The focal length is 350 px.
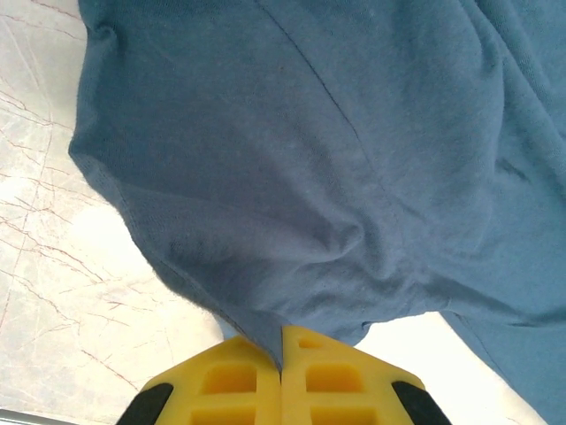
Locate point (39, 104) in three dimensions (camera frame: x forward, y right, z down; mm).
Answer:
(120, -83, -38)

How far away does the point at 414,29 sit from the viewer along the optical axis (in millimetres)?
140

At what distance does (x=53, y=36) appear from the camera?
4.49 inches

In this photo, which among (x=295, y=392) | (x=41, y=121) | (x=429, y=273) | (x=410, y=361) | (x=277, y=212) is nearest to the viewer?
(x=295, y=392)

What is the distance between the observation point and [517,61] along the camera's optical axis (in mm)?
160

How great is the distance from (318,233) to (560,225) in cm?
15.8

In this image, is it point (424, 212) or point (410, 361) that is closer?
point (424, 212)

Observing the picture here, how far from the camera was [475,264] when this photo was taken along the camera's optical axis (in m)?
0.197

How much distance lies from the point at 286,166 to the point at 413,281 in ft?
0.323

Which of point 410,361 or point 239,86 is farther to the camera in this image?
point 410,361

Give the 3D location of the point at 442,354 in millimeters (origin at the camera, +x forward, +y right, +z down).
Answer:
(228, 109, 93)

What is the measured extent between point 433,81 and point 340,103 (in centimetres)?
4.2

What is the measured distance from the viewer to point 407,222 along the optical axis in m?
0.176

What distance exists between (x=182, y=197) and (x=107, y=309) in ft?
0.208

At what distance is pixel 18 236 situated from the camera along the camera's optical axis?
13.3 centimetres

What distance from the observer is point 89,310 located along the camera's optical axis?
0.497 ft

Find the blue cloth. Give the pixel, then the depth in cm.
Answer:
[309,159], 15.2 cm

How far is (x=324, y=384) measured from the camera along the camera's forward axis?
0.072 metres
